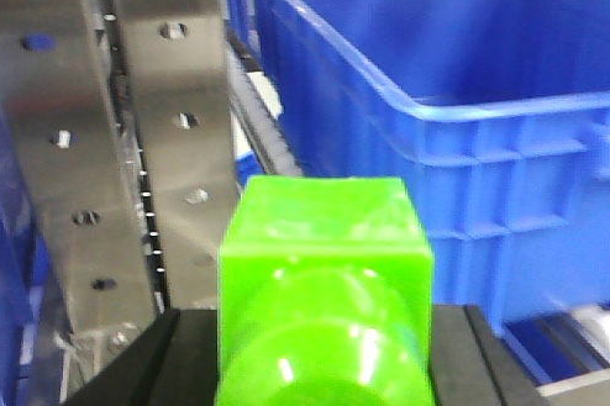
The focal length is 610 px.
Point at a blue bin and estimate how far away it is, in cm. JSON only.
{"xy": [573, 145], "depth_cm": 33.8}
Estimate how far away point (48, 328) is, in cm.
37.3
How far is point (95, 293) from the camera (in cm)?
35.2
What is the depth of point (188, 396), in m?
0.090
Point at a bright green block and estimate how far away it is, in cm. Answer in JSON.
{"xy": [326, 401], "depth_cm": 8.1}
